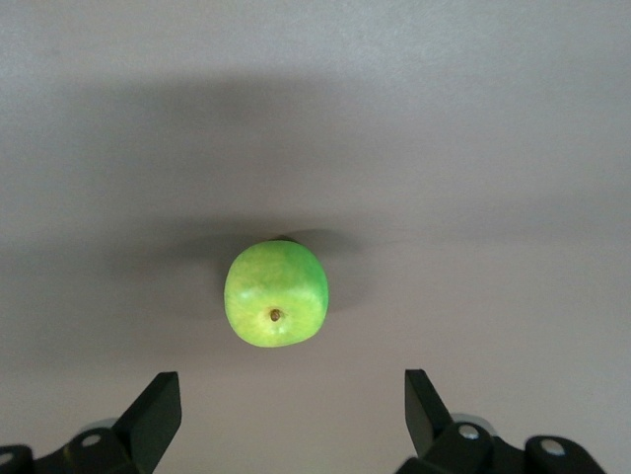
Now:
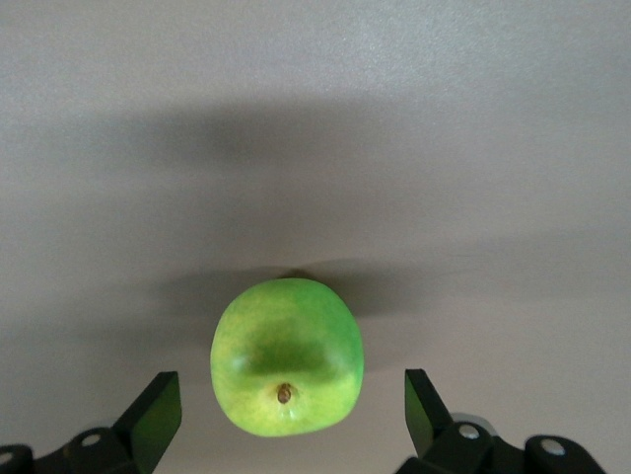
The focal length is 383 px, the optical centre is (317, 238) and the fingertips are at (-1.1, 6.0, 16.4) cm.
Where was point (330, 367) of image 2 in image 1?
[307, 297]
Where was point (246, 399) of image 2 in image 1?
[250, 317]
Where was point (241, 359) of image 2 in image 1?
[248, 291]
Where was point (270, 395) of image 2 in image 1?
[266, 315]
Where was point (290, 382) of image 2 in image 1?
[279, 307]
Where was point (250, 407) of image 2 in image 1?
[252, 323]
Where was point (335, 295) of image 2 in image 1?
[311, 252]
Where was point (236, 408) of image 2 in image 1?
[242, 323]
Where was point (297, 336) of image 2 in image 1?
[286, 276]
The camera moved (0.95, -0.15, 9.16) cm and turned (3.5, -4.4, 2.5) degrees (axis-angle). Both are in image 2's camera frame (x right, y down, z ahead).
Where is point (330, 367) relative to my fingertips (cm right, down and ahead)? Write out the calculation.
Match in image 1: (307, 297)
Lens distortion: small
With the camera's turn undone = (307, 297) rotated by (-3.5, 4.4, -2.5) degrees = (340, 321)
Parallax in y = 321 - 367 = -46 px
Pixels from centre = 321 - 238 = 83 px
Depth = (focal length × move down - pixels from centre × move ahead) / parallax = (383 × (-0.15) - 83 × 9.16) / (-46) = (-57.45 - 760.28) / (-46) = -817.73 / (-46) = 17.8 cm
Right of the camera = (x - centre x) × depth / focal length = (330 - 317) × 17.8 / 383 = 0.6 cm
Down from the camera = (y - centre y) × depth / focal length = (367 - 238) × 17.8 / 383 = 6.0 cm
Offset = (right, down, depth) - fingertips = (0.6, 6.0, 17.8) - (-1.1, 6.0, 16.4) = (1.7, 0.0, 1.4) cm
Between the fingers? maybe
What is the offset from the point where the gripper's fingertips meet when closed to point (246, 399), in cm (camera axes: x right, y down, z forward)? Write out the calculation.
Match in image 1: (250, 317)
Lens distortion: small
With the camera's turn undone = (250, 317) rotated by (-3.5, 4.4, -2.5) degrees = (283, 343)
Parallax in y = 343 - 399 = -56 px
Pixels from centre = 343 - 238 = 105 px
Depth = (focal length × move down - pixels from centre × move ahead) / parallax = (383 × (-0.15) - 105 × 9.16) / (-56) = (-57.45 - 961.8) / (-56) = -1019.25 / (-56) = 18.2 cm
Right of the camera = (x - centre x) × depth / focal length = (246 - 317) × 18.2 / 383 = -3.4 cm
Down from the camera = (y - centre y) × depth / focal length = (399 - 238) × 18.2 / 383 = 7.7 cm
Offset = (right, down, depth) - fingertips = (-3.4, 7.7, 18.2) - (-1.1, 6.0, 16.4) = (-2.3, 1.7, 1.8) cm
Between the fingers? no
